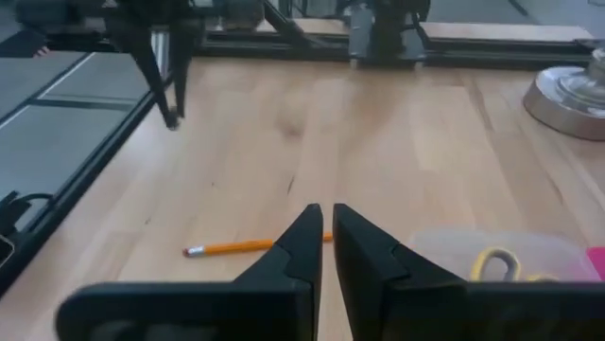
Q1. Which one, the orange pencil at [252, 245] or the yellow-handled scissors at [492, 252], is not the leftmost of the two? Format: JSON
A1. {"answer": "the yellow-handled scissors"}

Q2. In Hebrew reading order, which of the yellow-handled scissors at [492, 252] or the orange pencil at [252, 245] would be read first? Format: JSON
A2. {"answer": "the yellow-handled scissors"}

